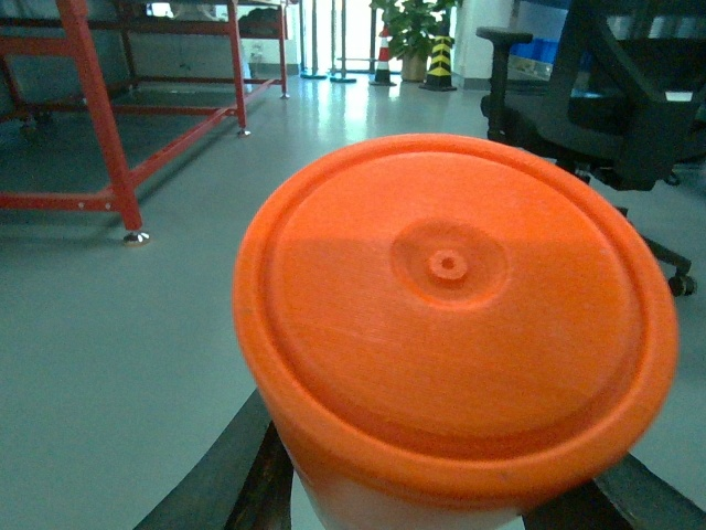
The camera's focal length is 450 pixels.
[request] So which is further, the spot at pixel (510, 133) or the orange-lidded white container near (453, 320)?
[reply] the spot at pixel (510, 133)
